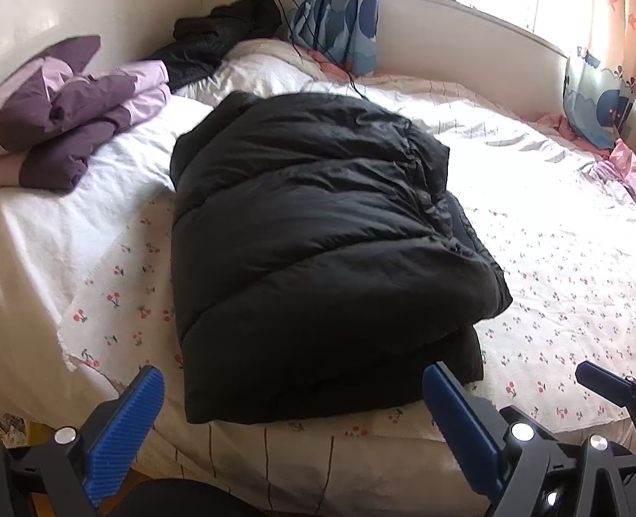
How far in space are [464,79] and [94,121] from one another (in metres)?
1.292

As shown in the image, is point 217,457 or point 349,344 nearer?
point 349,344

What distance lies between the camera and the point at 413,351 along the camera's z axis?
21.5 cm

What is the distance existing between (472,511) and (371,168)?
0.348 meters

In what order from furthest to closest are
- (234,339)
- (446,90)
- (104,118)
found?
(446,90)
(104,118)
(234,339)

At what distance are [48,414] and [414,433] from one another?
0.385 meters

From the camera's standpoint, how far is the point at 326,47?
0.994 metres

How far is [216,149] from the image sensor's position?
28.4cm

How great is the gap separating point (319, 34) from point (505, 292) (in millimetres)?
1119

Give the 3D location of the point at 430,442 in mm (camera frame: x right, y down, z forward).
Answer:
(98, 151, 220)

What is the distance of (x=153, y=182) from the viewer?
0.374 m

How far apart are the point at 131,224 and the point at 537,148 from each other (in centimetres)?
112.1

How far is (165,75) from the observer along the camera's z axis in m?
0.446

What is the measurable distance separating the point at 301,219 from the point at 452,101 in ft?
3.339

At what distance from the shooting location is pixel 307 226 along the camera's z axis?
0.194m

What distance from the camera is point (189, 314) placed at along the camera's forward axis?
190 mm

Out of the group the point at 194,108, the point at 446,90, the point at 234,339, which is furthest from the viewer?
the point at 446,90

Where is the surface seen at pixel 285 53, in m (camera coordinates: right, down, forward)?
(-0.089, -0.660, 0.857)

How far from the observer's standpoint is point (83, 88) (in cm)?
27.1

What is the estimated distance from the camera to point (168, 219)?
0.361m

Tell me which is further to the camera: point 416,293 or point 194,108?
point 194,108

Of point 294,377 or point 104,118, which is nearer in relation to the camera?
point 294,377

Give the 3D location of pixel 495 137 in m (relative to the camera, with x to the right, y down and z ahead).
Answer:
(0.557, -0.379, 0.819)
